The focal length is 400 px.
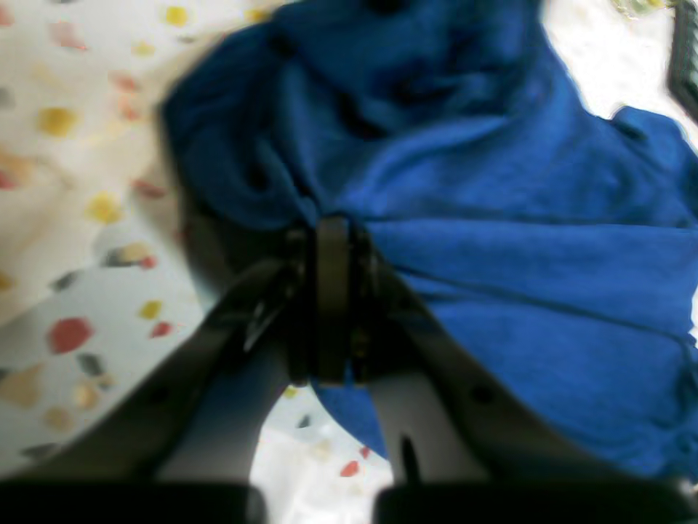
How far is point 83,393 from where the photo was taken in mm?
144

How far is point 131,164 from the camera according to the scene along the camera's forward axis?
0.16 meters

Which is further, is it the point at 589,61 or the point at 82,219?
the point at 589,61

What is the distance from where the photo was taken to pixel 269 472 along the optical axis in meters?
0.17

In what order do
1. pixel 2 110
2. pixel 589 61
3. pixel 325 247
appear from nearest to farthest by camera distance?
pixel 325 247
pixel 2 110
pixel 589 61

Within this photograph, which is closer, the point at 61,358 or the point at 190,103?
the point at 61,358

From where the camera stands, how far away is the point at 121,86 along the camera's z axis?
0.533ft

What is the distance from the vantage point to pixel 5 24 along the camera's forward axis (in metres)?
0.14

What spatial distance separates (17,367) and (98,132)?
0.10 metres

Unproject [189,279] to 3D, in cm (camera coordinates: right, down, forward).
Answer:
(-7.0, 0.8, 16.9)

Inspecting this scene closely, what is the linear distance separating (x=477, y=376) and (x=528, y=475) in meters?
0.02

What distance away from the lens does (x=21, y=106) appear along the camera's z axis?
0.14 m

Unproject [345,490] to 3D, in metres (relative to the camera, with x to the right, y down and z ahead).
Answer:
(-0.002, 0.111, 0.191)

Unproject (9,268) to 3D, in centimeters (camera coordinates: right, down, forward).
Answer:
(-12.5, 0.2, 13.6)

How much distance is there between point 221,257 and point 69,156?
2.80 inches

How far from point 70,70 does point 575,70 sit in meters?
0.36

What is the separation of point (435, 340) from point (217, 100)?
0.472 feet

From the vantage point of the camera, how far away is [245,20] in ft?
0.64

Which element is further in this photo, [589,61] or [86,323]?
[589,61]

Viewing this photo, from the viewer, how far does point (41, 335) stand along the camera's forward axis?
139 millimetres

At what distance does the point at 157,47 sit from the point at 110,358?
0.447 feet

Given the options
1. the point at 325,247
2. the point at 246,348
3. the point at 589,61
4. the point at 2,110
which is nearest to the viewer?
the point at 246,348

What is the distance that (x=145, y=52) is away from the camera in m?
0.17
